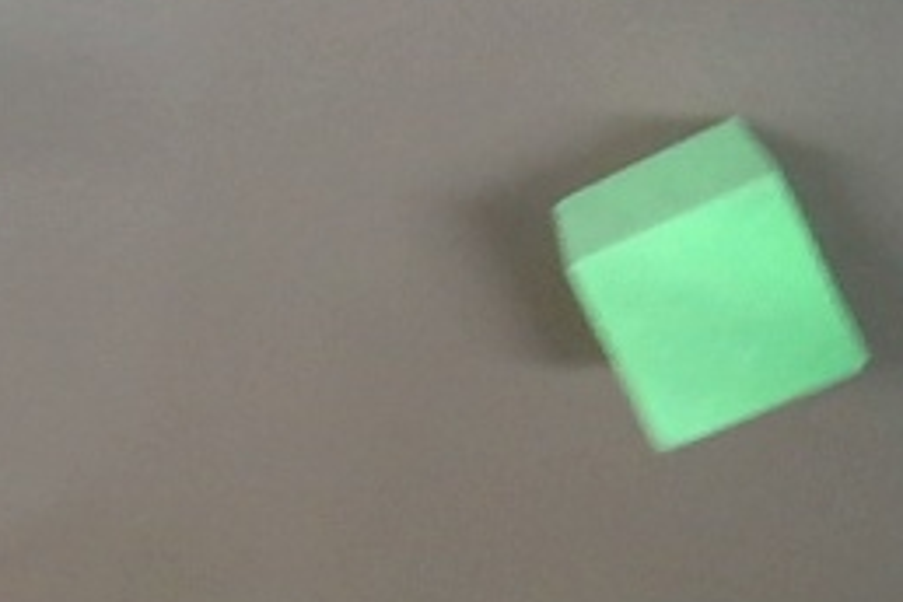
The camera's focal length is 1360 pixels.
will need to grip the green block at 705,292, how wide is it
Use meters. 0.060 meters
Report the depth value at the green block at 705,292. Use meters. 0.355 meters
